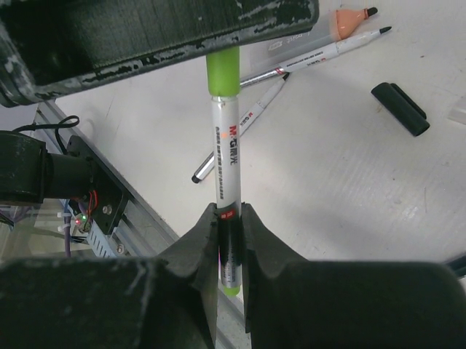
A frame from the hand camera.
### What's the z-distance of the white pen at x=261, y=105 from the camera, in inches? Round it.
10

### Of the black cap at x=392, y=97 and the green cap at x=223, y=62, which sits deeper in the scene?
black cap

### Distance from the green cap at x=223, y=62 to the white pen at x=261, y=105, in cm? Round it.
16

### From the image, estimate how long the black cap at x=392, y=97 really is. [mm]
41

